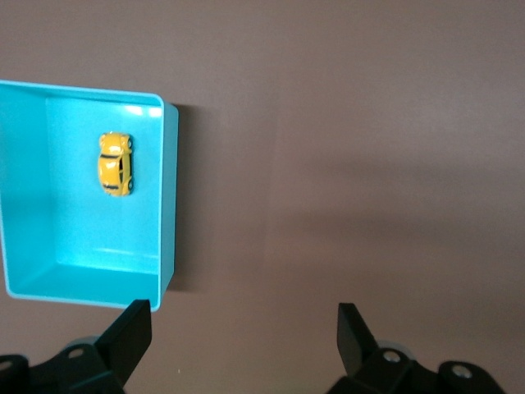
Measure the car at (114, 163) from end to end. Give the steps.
Physical size ≈ 10.4 cm
Edge pixels: (114, 131), (115, 195)
Size in the image = √((115 − 114)² + (195 − 131)²) = 64 px
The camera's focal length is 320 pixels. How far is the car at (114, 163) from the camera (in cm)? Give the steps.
Depth = focal length × physical size ÷ size in the image = 320 × 10.4 ÷ 64 = 52.0 cm
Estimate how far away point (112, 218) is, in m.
0.57
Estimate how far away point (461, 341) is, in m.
0.60
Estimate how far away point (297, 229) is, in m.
0.56
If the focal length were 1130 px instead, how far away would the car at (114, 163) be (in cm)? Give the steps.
Depth = focal length × physical size ÷ size in the image = 1130 × 10.4 ÷ 64 = 183.6 cm
